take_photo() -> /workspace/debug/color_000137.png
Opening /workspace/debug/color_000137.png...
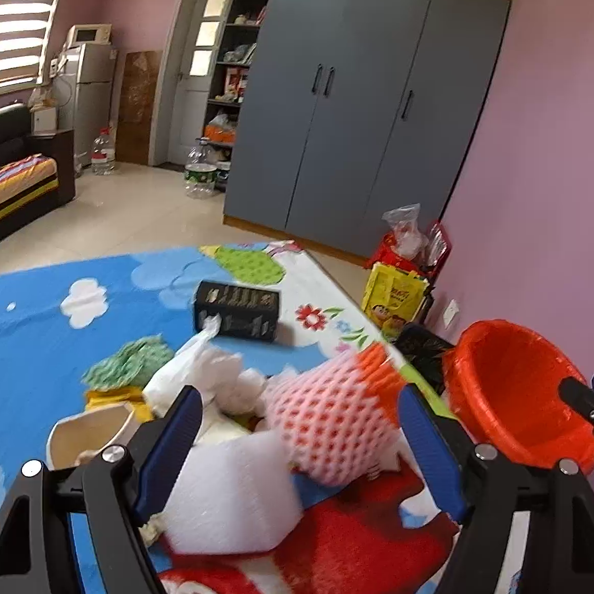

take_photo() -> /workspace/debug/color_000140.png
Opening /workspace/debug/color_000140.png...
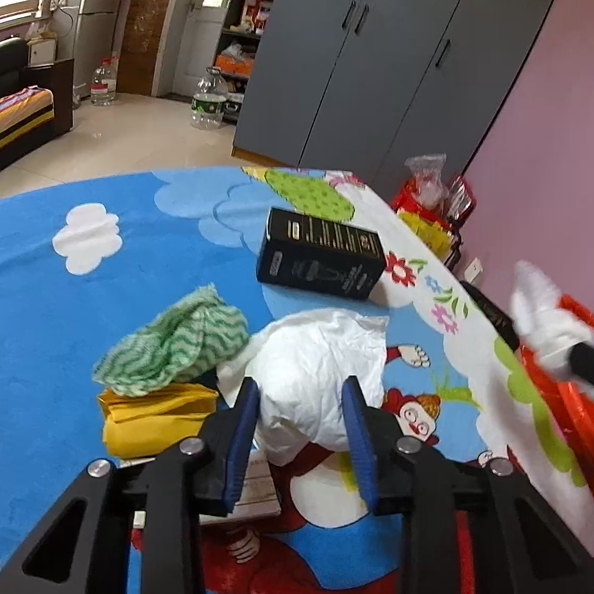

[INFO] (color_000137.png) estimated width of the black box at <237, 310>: 0.05 m.
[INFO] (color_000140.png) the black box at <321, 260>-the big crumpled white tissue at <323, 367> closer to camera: The big crumpled white tissue.
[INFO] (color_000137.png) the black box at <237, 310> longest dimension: 0.08 m.
